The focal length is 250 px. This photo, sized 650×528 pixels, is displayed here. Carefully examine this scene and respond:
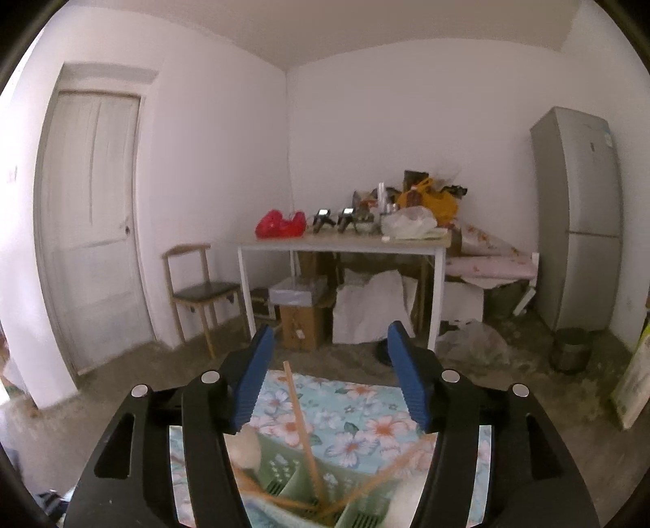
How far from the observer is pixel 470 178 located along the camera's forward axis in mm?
1800

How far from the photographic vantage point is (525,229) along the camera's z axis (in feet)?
5.468

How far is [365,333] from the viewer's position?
1.593m

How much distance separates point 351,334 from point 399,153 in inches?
62.82

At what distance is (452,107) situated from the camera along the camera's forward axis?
1714 mm

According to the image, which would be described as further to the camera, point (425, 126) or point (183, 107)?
point (425, 126)

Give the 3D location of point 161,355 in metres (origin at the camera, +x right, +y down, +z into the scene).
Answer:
(-1.186, 0.618, 1.365)

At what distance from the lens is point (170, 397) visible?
6.3 centimetres

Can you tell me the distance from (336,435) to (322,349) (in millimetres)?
1255

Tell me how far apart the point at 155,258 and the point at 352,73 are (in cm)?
251.4

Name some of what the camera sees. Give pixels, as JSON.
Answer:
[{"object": "chopstick", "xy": [300, 423]}, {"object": "pale green utensil basket", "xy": [284, 477]}]

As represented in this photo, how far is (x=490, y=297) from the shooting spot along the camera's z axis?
5.244 feet

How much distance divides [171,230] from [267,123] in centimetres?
151.8

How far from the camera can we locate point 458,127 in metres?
1.739

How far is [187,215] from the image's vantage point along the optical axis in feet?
5.379

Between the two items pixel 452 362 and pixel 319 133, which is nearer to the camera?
pixel 452 362

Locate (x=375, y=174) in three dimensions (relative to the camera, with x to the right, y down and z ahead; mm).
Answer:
(399, -845, 2158)

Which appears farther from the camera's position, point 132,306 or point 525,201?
point 525,201
